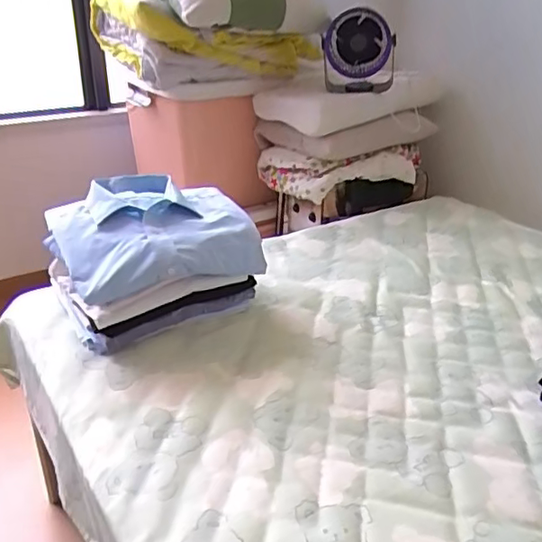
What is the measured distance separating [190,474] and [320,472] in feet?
0.530

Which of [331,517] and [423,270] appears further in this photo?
[423,270]

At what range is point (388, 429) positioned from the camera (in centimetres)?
79.7

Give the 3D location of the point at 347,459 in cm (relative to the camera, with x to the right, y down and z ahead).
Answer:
(9.8, 24.3, 74.3)

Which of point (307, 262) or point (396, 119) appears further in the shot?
point (396, 119)

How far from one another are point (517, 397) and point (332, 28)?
3.780 ft

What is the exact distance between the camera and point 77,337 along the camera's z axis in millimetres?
945

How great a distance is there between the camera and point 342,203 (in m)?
1.594

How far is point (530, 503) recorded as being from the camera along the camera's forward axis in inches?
26.95

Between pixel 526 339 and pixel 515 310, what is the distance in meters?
0.103

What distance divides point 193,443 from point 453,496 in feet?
1.086

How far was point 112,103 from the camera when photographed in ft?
6.366

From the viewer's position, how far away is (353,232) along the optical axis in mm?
1410

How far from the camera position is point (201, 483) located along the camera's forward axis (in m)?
0.696

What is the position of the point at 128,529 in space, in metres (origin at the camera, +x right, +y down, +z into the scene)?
(-0.155, 0.282, 0.635)

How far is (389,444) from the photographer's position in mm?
771

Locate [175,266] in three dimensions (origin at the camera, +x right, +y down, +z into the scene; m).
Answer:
(-0.148, -0.006, 0.899)

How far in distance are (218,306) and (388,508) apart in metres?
0.459

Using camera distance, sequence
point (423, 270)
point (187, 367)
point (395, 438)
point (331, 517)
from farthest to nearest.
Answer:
point (423, 270) → point (187, 367) → point (395, 438) → point (331, 517)

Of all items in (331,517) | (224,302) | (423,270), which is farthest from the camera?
(423,270)

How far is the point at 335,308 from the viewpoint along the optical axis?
1.083 m

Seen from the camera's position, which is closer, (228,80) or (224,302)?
(224,302)

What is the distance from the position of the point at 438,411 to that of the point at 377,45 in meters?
1.115
